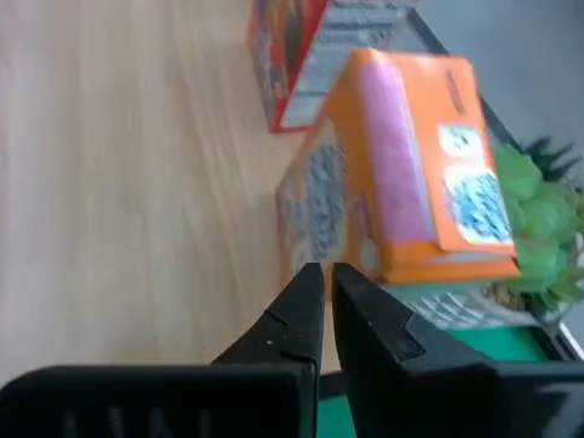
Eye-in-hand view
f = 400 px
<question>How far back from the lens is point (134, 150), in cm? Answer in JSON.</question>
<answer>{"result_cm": 21.8}</answer>
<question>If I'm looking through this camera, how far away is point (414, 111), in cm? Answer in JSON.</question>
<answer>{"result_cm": 10.9}</answer>
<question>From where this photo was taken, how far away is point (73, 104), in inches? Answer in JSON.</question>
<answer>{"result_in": 8.6}</answer>
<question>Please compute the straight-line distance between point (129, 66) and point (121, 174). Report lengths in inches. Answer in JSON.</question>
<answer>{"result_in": 2.7}</answer>
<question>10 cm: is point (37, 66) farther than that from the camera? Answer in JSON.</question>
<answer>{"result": true}</answer>
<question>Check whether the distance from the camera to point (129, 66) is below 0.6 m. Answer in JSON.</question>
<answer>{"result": true}</answer>
